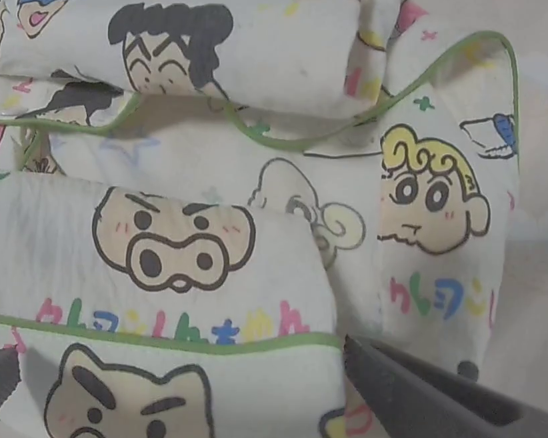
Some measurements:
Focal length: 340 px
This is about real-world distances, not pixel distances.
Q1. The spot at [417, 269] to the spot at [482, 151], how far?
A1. 5.6 centimetres.

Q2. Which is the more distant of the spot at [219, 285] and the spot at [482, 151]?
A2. The spot at [482, 151].

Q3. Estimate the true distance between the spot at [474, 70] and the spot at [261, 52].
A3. 10.6 centimetres.

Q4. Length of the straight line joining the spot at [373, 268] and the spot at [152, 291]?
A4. 7.2 centimetres.

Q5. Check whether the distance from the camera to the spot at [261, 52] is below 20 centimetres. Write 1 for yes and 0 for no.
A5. 1

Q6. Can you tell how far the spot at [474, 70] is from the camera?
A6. 13.8 centimetres.

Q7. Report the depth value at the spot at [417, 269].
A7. 11.2 centimetres.

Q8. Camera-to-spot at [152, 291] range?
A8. 9.4 centimetres.

